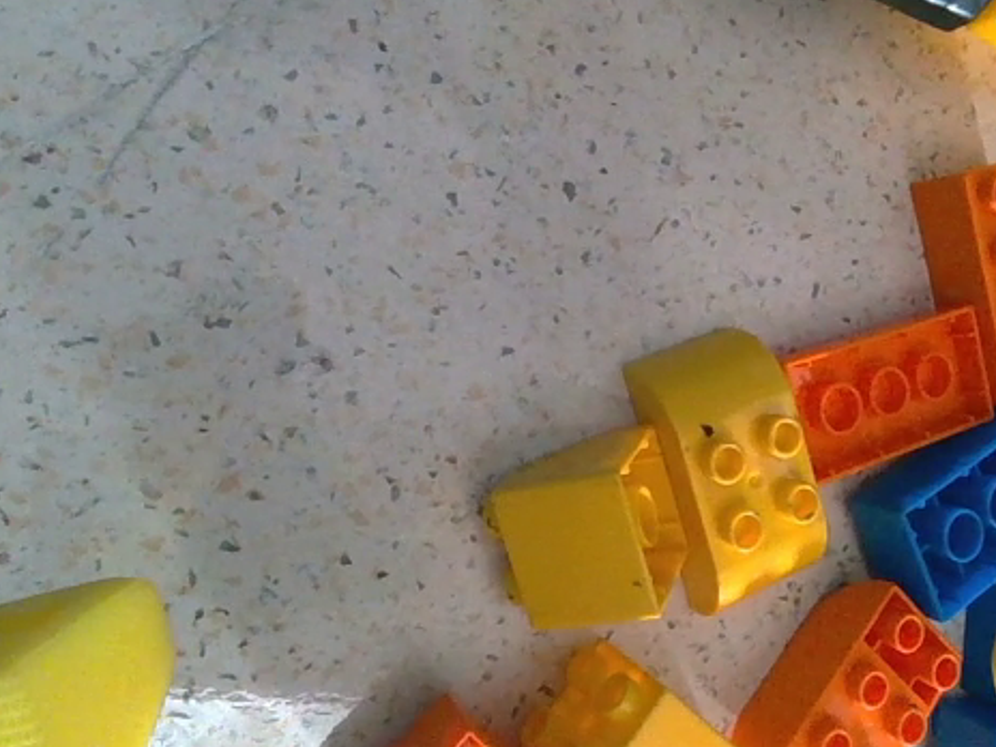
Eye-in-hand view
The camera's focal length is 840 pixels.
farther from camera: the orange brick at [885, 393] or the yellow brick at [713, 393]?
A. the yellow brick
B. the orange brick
B.
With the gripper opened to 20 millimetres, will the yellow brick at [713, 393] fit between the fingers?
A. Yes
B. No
B.
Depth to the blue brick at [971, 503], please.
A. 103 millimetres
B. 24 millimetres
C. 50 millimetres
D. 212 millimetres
D.
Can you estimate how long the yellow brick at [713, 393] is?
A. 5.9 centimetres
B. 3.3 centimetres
A.
